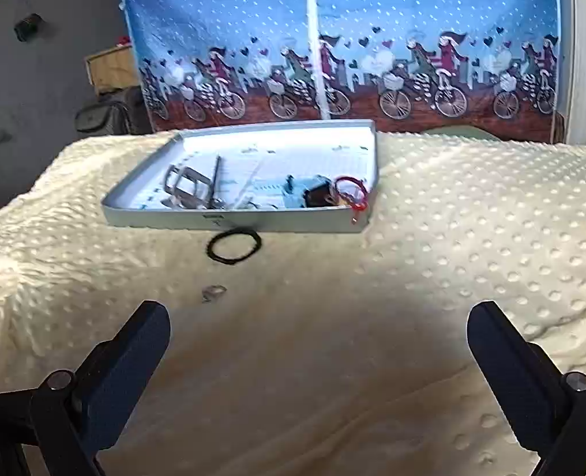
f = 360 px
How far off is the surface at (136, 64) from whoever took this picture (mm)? The depth is 1222 mm.
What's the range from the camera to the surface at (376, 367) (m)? 0.225 m or so.
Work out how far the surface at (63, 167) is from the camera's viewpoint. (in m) The surface at (63, 167) sits about 0.673 m away.
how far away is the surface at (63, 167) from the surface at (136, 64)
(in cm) 78.5 cm
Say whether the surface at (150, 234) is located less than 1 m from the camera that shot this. yes
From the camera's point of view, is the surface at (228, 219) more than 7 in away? yes
